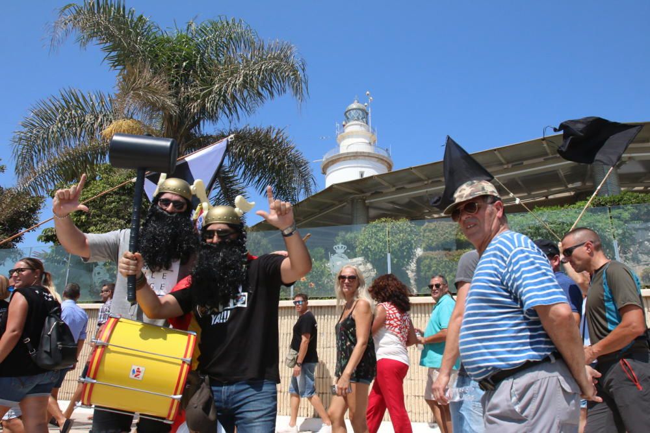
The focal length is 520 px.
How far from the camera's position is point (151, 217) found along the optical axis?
324 cm

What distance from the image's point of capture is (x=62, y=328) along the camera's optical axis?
434 cm

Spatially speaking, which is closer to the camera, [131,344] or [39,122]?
[131,344]

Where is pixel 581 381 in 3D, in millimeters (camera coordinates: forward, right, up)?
(2254, 1114, -717)

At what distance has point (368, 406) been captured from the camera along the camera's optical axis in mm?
5453

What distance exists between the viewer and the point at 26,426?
13.5ft

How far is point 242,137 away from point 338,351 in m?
8.15

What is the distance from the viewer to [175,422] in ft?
8.74

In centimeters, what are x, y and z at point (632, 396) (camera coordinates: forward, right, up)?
(341, 202, -119)

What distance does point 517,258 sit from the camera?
232 cm

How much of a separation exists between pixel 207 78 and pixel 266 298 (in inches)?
413

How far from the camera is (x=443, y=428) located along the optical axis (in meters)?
5.51

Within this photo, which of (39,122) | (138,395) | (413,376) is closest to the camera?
(138,395)

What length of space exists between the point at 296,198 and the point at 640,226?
7240 mm

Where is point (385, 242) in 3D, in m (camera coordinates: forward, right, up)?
(9.77, 1.13, -0.49)

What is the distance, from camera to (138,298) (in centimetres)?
265

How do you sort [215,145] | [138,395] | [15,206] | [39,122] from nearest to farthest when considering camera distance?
[138,395] < [215,145] < [39,122] < [15,206]

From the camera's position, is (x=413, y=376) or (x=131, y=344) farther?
(x=413, y=376)

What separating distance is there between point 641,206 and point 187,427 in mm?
8600

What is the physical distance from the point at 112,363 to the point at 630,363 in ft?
10.6

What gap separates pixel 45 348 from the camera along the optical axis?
4.18 metres

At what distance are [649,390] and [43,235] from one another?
17.1 m

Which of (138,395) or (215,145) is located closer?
(138,395)
